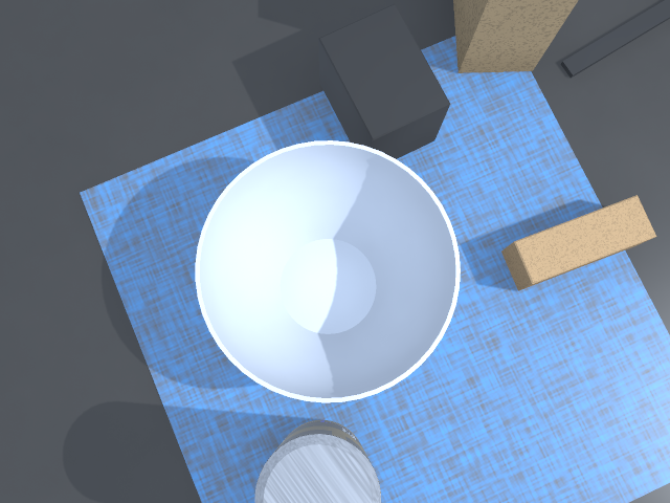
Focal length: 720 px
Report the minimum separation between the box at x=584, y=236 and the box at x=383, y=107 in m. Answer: 0.083 metres
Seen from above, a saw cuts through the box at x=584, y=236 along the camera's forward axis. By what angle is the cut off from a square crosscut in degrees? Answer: 21°
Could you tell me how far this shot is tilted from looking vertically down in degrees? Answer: 10°
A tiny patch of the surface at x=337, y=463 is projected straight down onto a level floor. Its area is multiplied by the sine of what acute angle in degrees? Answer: 90°
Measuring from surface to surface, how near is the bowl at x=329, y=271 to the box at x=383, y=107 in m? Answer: 0.009 metres
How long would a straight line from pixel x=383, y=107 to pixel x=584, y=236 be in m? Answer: 0.140 metres
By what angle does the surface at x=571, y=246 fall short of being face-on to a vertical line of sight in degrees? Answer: 0°
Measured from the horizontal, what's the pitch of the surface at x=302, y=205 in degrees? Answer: 57°
